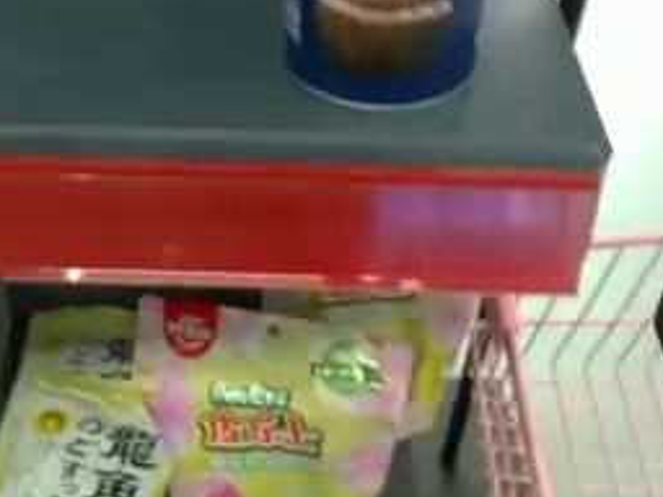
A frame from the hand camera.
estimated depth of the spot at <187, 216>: 10 inches
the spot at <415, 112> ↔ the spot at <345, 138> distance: 1 inch
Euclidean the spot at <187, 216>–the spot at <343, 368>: 10 inches
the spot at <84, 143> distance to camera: 10 inches
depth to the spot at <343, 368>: 19 inches
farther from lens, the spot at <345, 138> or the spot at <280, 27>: the spot at <280, 27>
